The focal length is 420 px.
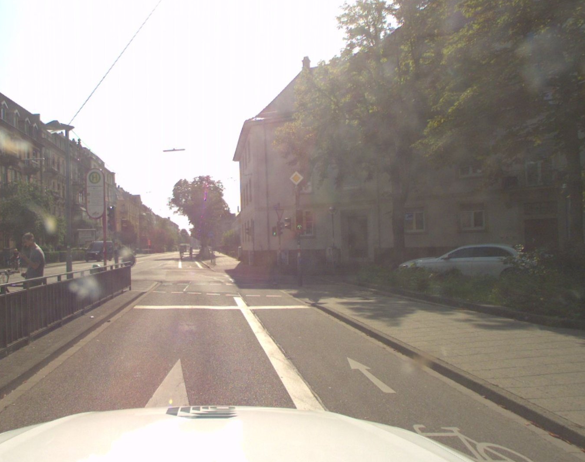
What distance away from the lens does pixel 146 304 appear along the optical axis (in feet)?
36.7

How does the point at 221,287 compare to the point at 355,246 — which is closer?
the point at 221,287

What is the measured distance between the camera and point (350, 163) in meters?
23.2

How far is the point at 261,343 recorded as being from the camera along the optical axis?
6745 millimetres

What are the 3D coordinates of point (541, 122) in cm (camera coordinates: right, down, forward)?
(613, -272, 1265)

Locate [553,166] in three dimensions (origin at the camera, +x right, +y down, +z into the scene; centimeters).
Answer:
(1241, -306, 2446)

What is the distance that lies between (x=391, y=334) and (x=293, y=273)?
17.7m

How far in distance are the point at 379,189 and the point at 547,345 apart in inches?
901

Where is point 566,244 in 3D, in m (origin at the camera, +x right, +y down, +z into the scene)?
(5.73, 0.32, 10.74)

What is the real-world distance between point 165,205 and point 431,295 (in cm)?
5960

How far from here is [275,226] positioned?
2593cm

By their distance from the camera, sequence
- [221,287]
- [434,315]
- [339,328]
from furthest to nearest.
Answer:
[221,287]
[434,315]
[339,328]

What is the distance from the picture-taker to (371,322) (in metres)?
8.60

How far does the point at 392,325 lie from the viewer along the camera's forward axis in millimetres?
8305

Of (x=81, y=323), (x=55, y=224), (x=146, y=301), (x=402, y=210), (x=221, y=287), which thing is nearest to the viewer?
(x=81, y=323)

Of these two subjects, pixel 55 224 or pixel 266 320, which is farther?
pixel 55 224

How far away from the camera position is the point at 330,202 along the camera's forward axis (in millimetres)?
29769

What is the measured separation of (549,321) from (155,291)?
439 inches

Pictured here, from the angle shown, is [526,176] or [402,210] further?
[402,210]

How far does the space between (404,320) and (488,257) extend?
29.0 feet

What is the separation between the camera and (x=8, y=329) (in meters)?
4.94

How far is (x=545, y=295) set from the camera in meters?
8.19

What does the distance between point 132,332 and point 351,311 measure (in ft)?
16.4
